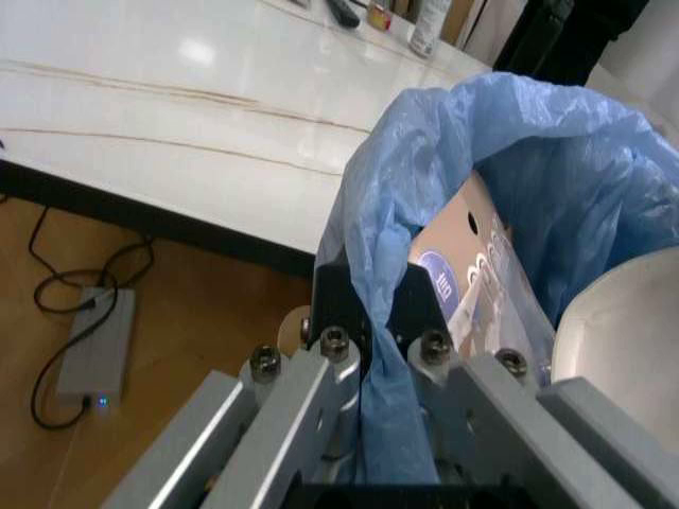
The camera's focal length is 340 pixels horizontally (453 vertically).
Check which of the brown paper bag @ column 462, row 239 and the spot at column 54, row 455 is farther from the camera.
The spot at column 54, row 455 is farther.

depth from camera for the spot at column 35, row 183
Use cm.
About 27.7 cm from the camera.

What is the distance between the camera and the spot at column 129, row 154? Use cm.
Maybe 31.0 cm.

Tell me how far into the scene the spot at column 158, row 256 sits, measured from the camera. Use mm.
The camera is 1160 mm from the spot at column 158, row 256.

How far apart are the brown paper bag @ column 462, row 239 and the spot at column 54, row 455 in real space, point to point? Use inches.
They're about 39.7 in apart.

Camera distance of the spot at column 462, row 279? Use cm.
Depth: 16.0 cm.

